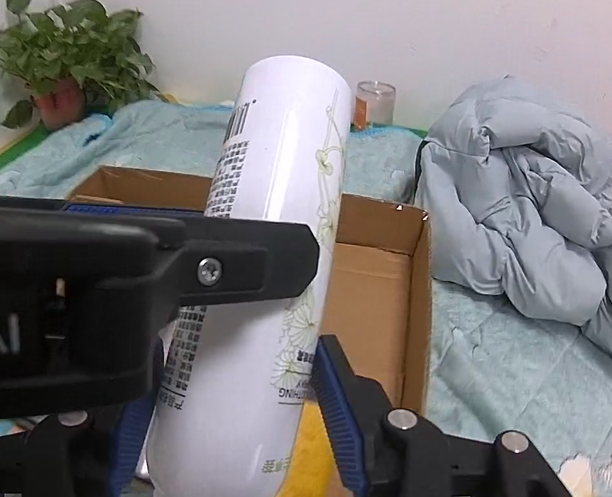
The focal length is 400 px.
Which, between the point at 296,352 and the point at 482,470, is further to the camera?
the point at 296,352

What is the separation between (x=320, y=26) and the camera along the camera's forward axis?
0.703 m

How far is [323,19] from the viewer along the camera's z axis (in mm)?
694

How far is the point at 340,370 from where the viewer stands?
10.2cm

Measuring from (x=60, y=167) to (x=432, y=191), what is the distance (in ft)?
1.897

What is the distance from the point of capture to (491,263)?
0.411 metres

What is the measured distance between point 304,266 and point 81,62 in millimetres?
843

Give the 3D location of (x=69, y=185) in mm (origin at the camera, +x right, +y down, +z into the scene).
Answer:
(-381, -101, 549)

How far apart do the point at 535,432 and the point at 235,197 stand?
36.6 centimetres

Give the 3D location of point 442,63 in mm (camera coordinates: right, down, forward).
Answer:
(293, -366, 706)

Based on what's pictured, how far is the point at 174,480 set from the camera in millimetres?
90

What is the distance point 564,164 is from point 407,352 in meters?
0.298

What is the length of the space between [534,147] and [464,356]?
257 mm

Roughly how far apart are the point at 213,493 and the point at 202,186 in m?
0.414

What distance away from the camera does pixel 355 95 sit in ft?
2.560

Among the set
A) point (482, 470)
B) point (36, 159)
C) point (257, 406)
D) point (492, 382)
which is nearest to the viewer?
point (482, 470)

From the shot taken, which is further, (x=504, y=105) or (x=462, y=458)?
(x=504, y=105)

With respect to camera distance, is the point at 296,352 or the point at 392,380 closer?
the point at 296,352

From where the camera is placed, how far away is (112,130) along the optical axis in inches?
26.15

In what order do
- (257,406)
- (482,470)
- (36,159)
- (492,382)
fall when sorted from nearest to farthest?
1. (482,470)
2. (257,406)
3. (492,382)
4. (36,159)

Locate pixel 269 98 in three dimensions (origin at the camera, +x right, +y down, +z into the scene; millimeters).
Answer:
(-11, -48, 121)

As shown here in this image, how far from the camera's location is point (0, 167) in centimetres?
66.4

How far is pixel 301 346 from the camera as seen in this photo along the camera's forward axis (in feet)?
0.351
